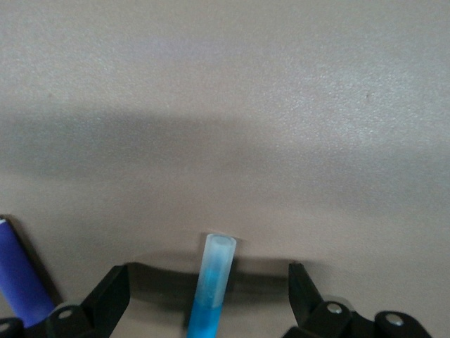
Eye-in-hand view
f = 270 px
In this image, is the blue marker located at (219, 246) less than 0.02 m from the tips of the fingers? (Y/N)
N
